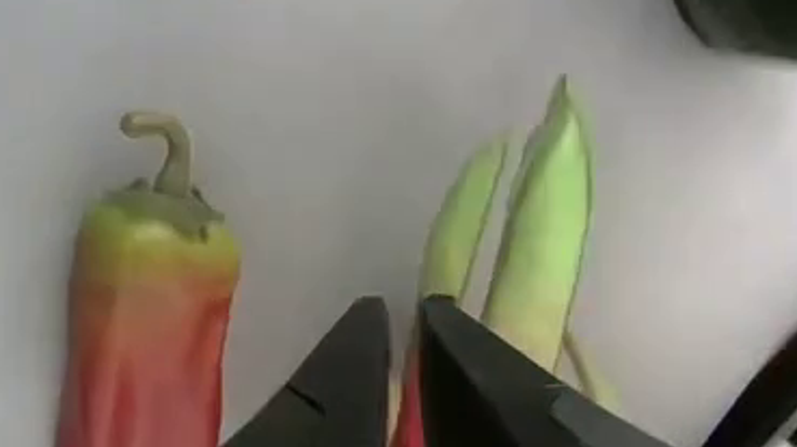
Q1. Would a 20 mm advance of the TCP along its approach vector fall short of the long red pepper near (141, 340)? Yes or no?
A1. Yes.

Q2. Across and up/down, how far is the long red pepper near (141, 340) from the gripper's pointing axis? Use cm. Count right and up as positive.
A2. (-5.7, -2.6)

